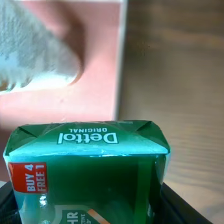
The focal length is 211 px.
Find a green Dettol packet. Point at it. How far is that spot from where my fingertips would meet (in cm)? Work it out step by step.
Where the fingertips would meet: pixel (85, 193), depth ≈ 9.5 cm
Green Dettol packet: pixel (87, 169), depth ≈ 6.5 cm
Forward = object depth − fingertip depth = 6.5 − 9.5 = -3.0 cm
Right of the fingertips ≈ 0.1 cm
Down from the fingertips ≈ -1.8 cm
Total distance = √(forward² + right² + down²) = √((-3.0)² + 0.1² + (-1.8)²) = 3.5 cm
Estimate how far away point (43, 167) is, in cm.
6.5
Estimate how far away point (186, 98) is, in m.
0.258
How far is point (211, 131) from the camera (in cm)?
25.6
